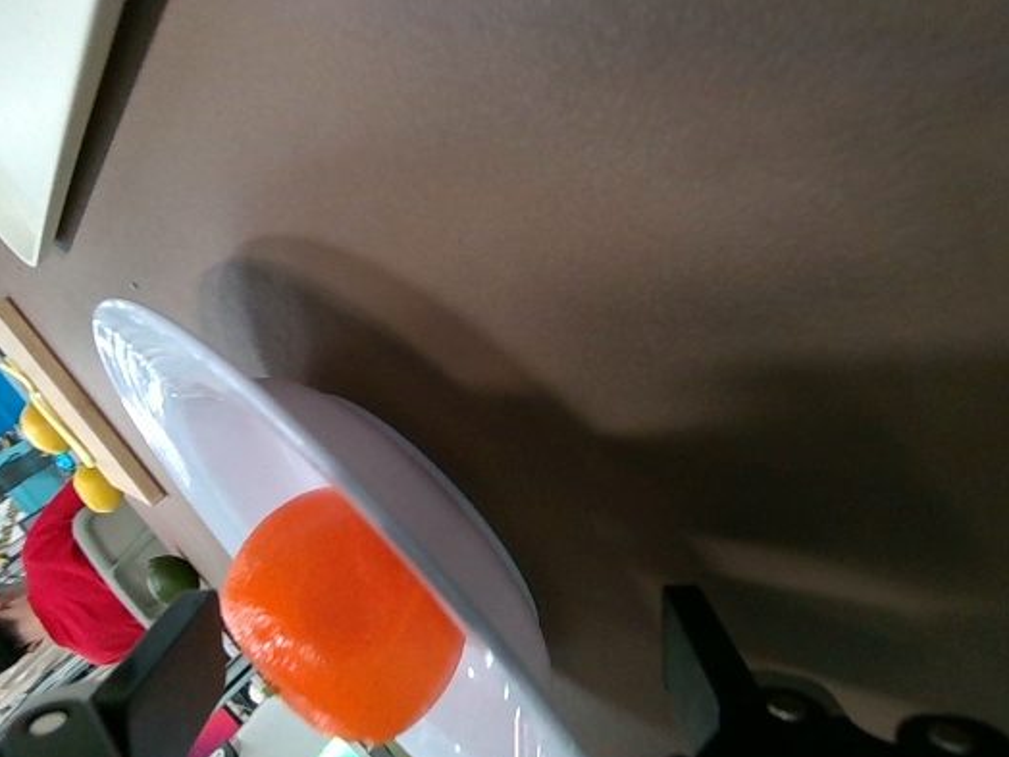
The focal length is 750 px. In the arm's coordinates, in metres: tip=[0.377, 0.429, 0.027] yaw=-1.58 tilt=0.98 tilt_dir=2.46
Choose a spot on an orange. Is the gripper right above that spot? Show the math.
Orange: at (332, 617)
Where the gripper would land: (494, 546)
Gap right in the picture ≈ -0.031 m
Gap up in the picture ≈ -0.038 m
Picture right, in the arm's axes = (cos(yaw), sin(yaw)) = (cos(-1.58), sin(-1.58)) = (-0.009, -1.000)
Picture up, in the arm's axes = (-sin(yaw), cos(yaw)) = (1.000, -0.009)
Move = gap right · picture right + gap up · picture up = -0.031 · (-0.009, -1.000) + (-0.038) · (1.000, -0.009) = (-0.038, 0.031) m
New position = tip + move = (0.377, 0.429) + (-0.038, 0.031) = (0.339, 0.460) m
Length of the move = √((-0.038)² + 0.031²) = 0.049 m
Lined up (within 0.02 m)? 0.049 ≥ 0.02, so no
